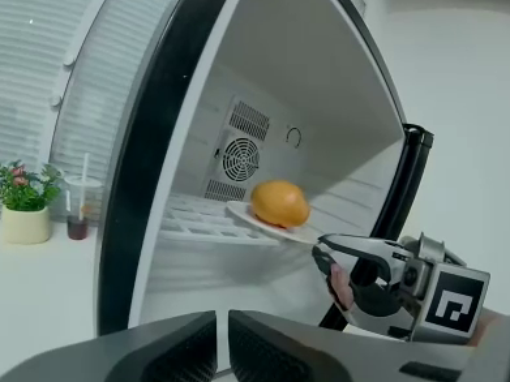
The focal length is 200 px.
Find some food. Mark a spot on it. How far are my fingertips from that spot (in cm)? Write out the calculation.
Where the fingertips would meet: at (239, 301), depth ≈ 11.0 cm
Food: at (277, 202), depth ≈ 25.7 cm
Forward = object depth - fingertip depth = 25.7 - 11.0 = 14.7 cm
Right of the fingertips ≈ 6.0 cm
Down from the fingertips ≈ -6.5 cm
Distance = √(forward² + right² + down²) = √(14.7² + 6.0² + (-6.5)²) = 17.2 cm
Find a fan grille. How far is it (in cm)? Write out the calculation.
Pixel: (240, 161)
Opposite edges: (240, 138), (240, 180)
Apparent size = 180 - 138 = 42 px
Actual size ≈ 7.9 cm
Depth = focal length × actual size / apparent size = 200 × 7.9 / 42 = 37.6 cm
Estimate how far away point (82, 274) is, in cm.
34.9
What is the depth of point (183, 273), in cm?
38.5
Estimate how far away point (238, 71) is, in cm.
28.7
